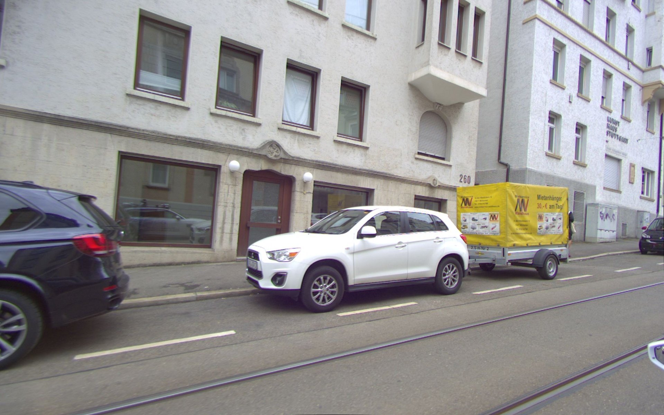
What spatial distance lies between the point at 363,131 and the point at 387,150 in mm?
1011

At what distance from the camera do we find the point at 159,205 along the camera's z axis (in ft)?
39.3

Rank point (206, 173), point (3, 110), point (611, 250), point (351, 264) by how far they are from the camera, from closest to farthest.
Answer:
point (351, 264), point (3, 110), point (206, 173), point (611, 250)

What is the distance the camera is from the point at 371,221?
18.2ft

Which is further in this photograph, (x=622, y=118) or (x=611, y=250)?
(x=622, y=118)

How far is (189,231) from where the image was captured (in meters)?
12.0

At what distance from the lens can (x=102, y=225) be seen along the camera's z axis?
3.60 meters

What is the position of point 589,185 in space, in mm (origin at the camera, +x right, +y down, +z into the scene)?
(12884, -1193, 17222)

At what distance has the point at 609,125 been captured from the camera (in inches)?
722

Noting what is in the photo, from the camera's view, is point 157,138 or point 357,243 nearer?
point 357,243

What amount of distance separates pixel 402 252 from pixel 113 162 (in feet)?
20.0

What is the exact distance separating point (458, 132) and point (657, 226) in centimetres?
943

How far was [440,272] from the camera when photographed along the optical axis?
6317mm

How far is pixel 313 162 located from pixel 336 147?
894 mm

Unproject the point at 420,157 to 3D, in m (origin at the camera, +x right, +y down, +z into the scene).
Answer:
(2.86, -1.69, 11.38)

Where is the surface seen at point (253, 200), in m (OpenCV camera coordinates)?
(-2.09, -0.23, 8.78)

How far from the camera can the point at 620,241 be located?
53.9ft

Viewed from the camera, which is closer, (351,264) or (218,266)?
(351,264)

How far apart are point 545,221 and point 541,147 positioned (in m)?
8.30

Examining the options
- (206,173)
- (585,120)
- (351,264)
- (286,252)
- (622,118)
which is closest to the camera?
(286,252)

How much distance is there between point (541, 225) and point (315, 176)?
581cm

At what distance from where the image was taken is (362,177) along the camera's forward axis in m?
10.2

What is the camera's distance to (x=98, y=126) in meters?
6.81
